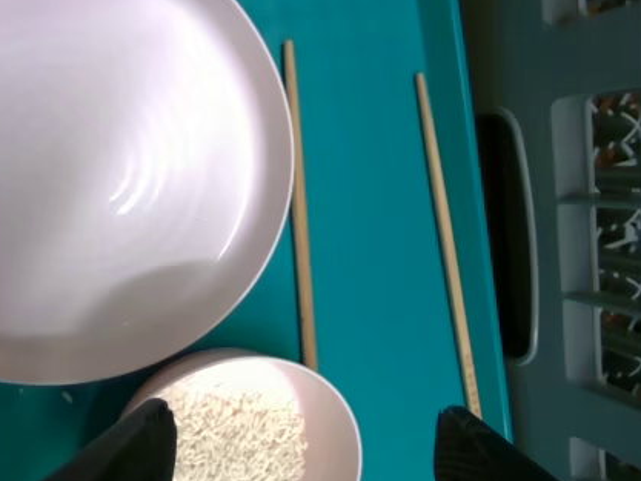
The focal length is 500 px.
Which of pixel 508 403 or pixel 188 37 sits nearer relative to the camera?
pixel 188 37

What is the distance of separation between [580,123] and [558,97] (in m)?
0.017

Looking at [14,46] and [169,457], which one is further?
[14,46]

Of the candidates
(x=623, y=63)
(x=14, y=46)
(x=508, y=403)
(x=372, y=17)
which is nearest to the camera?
(x=14, y=46)

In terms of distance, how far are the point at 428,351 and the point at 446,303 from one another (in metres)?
0.031

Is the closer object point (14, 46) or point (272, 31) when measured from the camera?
point (14, 46)

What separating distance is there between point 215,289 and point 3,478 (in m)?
0.125

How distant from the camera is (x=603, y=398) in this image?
10.38 inches

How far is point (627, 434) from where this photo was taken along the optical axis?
0.839 ft

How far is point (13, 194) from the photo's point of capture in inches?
7.92

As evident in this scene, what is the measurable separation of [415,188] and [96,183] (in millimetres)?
166

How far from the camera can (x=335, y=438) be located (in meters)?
0.241

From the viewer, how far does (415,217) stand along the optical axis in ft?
0.935

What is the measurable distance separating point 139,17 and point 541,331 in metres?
0.263

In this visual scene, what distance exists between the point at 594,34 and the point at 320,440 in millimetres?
228

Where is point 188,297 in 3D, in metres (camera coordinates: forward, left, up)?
(0.233, 0.062, -0.027)

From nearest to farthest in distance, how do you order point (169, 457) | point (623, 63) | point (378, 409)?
point (169, 457) → point (623, 63) → point (378, 409)

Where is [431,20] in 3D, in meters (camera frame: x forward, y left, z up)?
(0.268, -0.059, 0.117)

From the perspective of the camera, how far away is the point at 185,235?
0.231 meters

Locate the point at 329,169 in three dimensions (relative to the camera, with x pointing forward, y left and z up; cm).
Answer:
(26.0, -0.5, 3.6)

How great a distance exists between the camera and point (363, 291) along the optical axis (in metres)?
0.277

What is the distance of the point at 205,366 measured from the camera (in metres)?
0.211

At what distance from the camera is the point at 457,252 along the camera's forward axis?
29.7 cm
